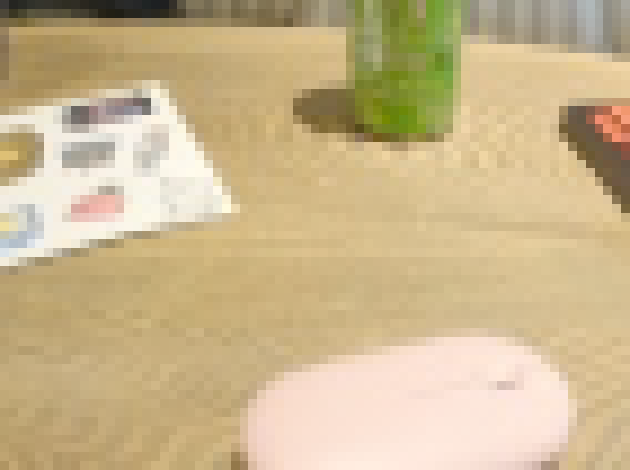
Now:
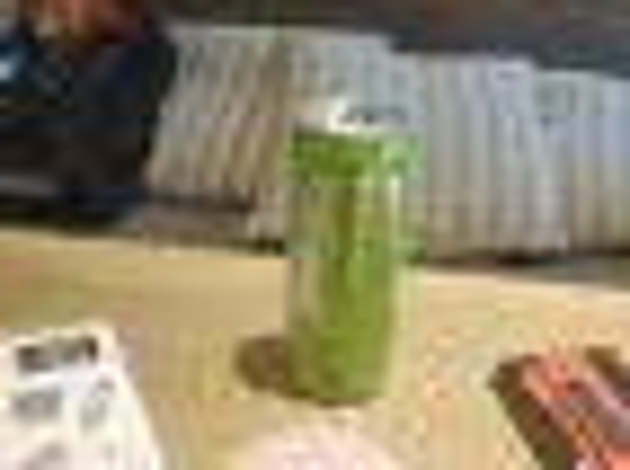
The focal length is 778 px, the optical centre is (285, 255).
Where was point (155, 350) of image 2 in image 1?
[210, 101]
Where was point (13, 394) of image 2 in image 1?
[62, 147]
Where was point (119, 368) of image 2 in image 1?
[174, 116]
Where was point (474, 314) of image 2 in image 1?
[536, 75]
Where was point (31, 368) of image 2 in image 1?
[80, 124]
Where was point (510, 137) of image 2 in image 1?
out of view
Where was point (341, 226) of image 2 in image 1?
out of view
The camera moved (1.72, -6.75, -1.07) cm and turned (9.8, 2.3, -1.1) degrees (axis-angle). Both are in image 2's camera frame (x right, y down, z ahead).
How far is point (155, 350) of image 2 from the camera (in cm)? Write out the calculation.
Same point in image 1: (210, 101)
Lens distortion: small
With the camera's turn undone = (210, 101) rotated by (-9.8, -2.3, 1.1) degrees = (182, 234)
Disparity in y = 234 - 350 = -116 px
Pixels from centre = 234 - 255 = -21 px
Depth = (focal length * move down - pixels from centre * move ahead) / disparity = (778 * (-6.75) - (-21) * (-1.07)) / (-116) = (-5251.5 - 22.47) / (-116) = -5273.97 / (-116) = 45.5 cm
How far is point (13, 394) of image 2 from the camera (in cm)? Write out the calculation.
Same point in image 1: (62, 147)
Lens distortion: too large to triangulate
Depth: about 40.7 cm
